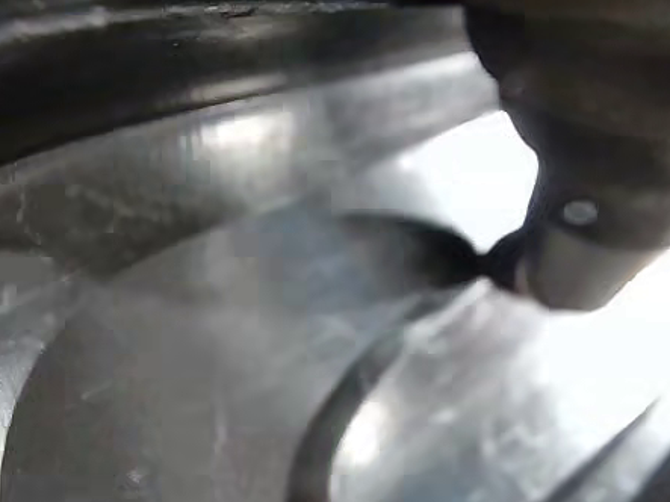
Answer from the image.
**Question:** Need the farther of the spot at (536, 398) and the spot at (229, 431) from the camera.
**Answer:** The farther one is the spot at (536, 398).

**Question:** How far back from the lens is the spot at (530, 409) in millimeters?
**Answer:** Somewhere near 122 millimeters.

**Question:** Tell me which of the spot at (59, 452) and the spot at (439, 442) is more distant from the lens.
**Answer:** The spot at (439, 442).

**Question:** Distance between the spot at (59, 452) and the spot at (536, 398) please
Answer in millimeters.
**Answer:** About 106 millimeters.

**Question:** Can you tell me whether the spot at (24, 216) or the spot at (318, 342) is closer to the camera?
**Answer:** The spot at (24, 216) is nearer the lens.

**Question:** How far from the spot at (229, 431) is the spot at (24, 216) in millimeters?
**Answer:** About 49 millimeters.

